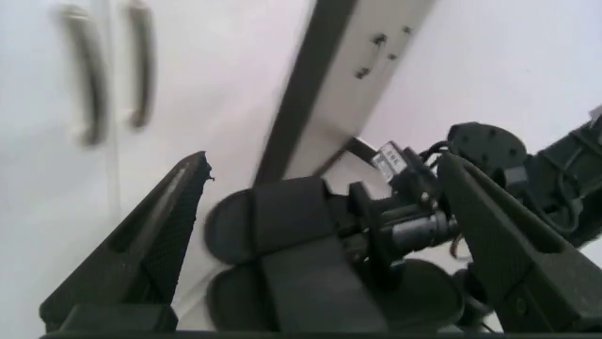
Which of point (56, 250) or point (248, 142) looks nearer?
point (56, 250)

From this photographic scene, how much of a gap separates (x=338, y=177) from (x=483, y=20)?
31.12 inches

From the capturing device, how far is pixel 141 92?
0.947 feet

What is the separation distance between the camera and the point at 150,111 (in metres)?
0.31

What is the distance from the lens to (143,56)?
0.28m

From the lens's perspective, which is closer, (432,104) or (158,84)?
(158,84)

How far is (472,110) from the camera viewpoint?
3.764ft

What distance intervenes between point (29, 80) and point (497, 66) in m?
1.25

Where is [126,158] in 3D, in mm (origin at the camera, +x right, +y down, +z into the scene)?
(-171, -16, 302)

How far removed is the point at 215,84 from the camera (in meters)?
0.39

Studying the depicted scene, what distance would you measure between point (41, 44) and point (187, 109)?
0.16 m

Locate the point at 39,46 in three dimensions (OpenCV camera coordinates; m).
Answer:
(-0.171, -0.085, 0.200)

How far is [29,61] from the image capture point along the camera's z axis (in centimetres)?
19.7

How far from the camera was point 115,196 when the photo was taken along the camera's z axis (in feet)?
1.01

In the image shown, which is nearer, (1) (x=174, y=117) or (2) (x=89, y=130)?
(2) (x=89, y=130)

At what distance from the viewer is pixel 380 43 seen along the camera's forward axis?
870 mm

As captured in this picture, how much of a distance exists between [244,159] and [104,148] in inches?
10.86
